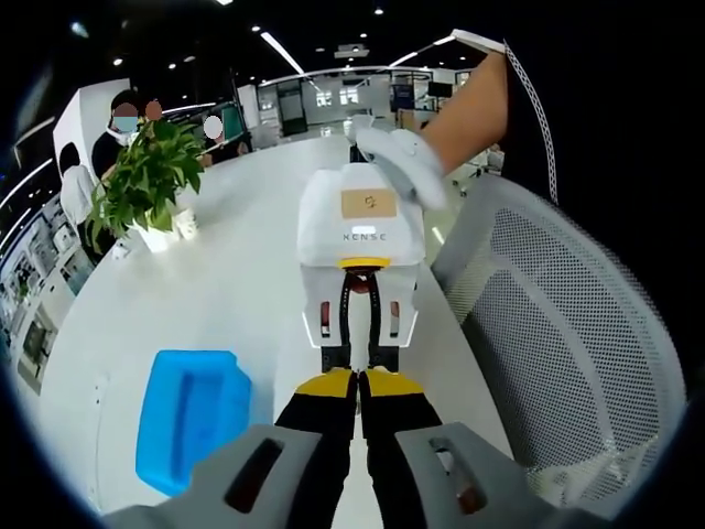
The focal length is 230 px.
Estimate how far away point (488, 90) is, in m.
0.183
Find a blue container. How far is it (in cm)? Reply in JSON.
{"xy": [199, 391], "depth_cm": 19.9}
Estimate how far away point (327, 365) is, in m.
0.161
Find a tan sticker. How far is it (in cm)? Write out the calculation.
Pixel: (360, 203)
Edges: (341, 204), (395, 202)
Apparent span = √((395 - 341)² + (204 - 202)²) = 54 px
Real span ≈ 3.4 cm
Distance = focal length · real span / apparent span = 230 · 3.4 / 54 = 14.5 cm
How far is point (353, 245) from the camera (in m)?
0.139
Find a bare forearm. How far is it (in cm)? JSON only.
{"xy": [470, 123], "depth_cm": 20.3}
